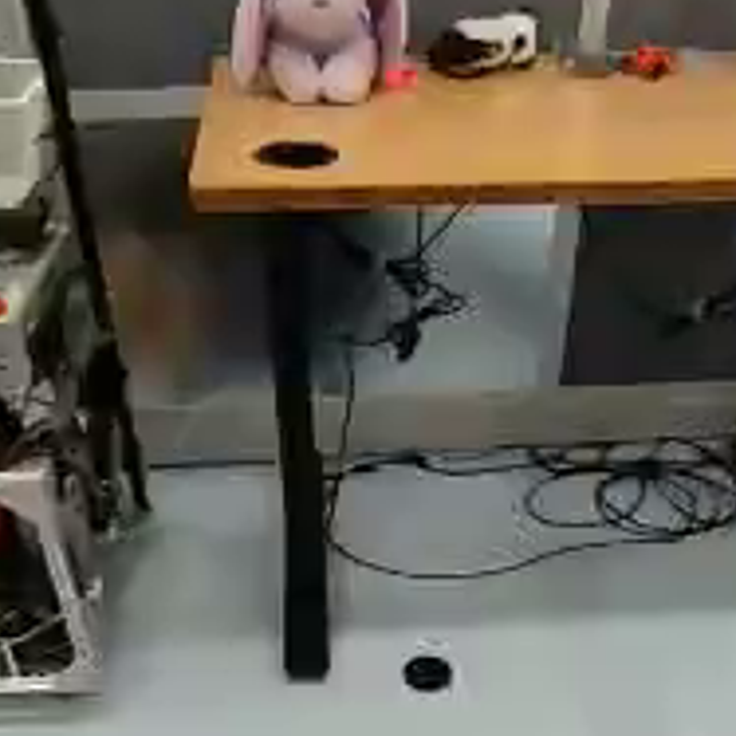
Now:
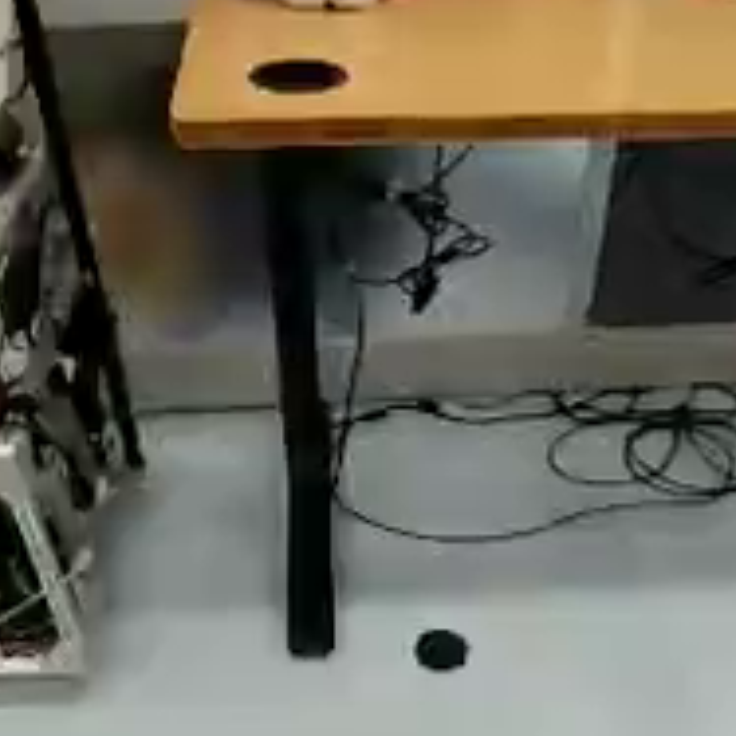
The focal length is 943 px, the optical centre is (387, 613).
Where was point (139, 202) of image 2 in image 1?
[149, 275]
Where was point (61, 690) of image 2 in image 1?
[73, 707]
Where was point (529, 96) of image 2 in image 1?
[494, 169]
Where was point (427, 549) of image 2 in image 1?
[414, 584]
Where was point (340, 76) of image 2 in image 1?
[333, 156]
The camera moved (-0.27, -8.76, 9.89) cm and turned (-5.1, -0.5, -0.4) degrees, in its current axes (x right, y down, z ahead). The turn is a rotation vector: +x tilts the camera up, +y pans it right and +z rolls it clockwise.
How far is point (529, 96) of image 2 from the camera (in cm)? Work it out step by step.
Match in image 1: (494, 169)
Lens distortion: small
Corrected for the turn = (494, 169) rotated by (5.1, 0.5, 0.4) degrees = (511, 62)
Disparity in y = 62 − 96 = -34 px
Pixels from centre = 62 − 613 = -551 px
Depth = (focal length × move down − pixels from centre × move ahead) ÷ disparity = (943 × (-8.76) − (-551) × 9.89) ÷ (-34) = (-8260.68 − (-5449.39)) ÷ (-34) = -2811.29 ÷ (-34) = 82.7 cm
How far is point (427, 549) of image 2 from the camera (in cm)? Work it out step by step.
Match in image 1: (414, 584)
Lens distortion: small
Corrected for the turn = (414, 584) rotated by (5.1, 0.5, 0.4) degrees = (423, 500)
Disparity in y = 500 − 549 = -49 px
Pixels from centre = 500 − 613 = -113 px
Depth = (focal length × move down − pixels from centre × move ahead) ÷ disparity = (943 × (-8.76) − (-113) × 9.89) ÷ (-49) = (-8260.68 − (-1117.57)) ÷ (-49) = -7143.11 ÷ (-49) = 145.8 cm
